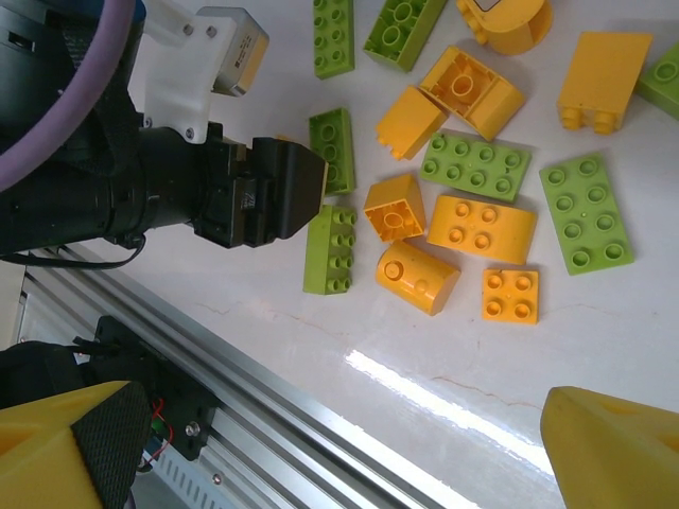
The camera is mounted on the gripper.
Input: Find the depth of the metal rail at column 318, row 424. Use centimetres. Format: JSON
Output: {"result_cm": 33.3}
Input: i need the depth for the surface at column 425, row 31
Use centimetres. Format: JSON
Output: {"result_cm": 28.1}
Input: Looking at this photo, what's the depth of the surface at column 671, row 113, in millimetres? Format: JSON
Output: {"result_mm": 217}
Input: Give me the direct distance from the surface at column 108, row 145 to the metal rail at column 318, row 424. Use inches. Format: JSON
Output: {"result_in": 10.1}
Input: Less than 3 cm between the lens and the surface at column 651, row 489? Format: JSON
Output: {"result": false}
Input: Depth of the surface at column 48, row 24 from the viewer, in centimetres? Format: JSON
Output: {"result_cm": 13.3}
